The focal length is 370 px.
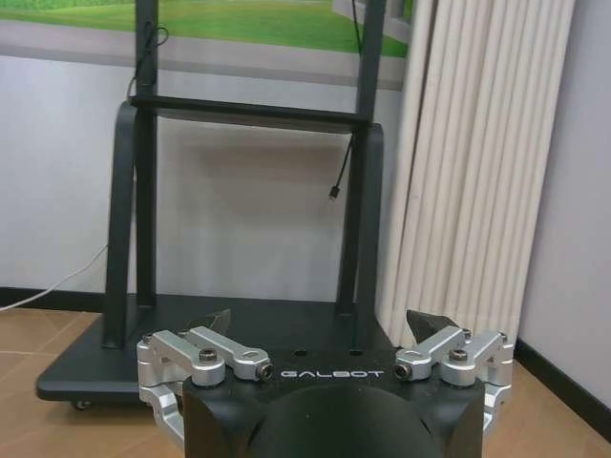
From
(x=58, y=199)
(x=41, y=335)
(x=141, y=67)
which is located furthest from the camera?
(x=58, y=199)

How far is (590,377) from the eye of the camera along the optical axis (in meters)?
0.803

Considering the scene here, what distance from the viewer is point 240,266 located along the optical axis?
1.090m

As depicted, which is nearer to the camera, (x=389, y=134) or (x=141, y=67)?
(x=141, y=67)

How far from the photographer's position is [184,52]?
0.967m

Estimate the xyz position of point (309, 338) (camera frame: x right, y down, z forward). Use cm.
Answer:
(2.1, 24.8, 87.4)

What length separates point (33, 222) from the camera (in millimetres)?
1039

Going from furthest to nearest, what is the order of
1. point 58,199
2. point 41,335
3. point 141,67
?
point 58,199
point 41,335
point 141,67

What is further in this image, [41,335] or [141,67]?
[41,335]

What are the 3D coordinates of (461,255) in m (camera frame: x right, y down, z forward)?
(0.412, 0.059, 0.956)

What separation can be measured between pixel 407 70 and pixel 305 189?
39.5cm

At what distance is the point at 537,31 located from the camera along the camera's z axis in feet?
2.801

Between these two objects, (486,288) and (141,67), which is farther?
(486,288)

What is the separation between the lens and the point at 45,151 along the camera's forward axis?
1.000m

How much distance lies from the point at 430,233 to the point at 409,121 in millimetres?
278

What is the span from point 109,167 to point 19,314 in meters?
0.488

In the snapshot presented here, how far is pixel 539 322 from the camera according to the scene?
3.143 feet

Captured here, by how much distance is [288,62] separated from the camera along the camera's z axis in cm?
98.2

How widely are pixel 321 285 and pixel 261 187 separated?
338mm

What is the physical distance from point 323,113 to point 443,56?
356mm

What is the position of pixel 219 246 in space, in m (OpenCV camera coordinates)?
(-0.234, 0.042, 1.075)

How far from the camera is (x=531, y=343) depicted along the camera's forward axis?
98.6cm

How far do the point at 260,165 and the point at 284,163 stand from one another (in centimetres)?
6.6
